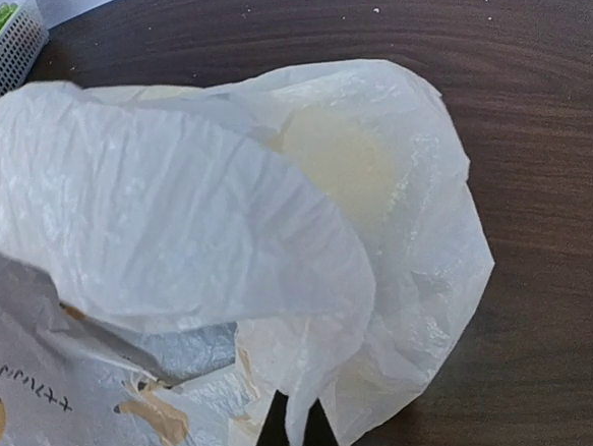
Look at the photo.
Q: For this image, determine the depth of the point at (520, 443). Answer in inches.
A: around 5.3 inches
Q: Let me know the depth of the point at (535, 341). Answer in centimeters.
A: around 15.2 centimeters
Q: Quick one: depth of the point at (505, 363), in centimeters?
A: around 15.4 centimeters
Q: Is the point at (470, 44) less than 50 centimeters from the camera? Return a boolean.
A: true
